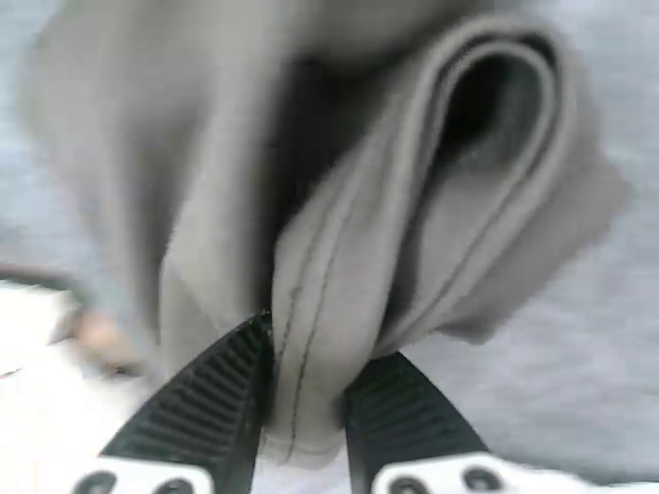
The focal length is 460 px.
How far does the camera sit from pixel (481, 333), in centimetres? 17.8 centimetres
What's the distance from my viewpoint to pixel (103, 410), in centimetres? 22.7 centimetres
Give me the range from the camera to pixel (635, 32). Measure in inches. 4.7 inches
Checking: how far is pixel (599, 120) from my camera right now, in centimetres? 13.1 centimetres
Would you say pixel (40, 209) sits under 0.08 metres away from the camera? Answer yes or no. no
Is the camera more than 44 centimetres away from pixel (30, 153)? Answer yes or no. no
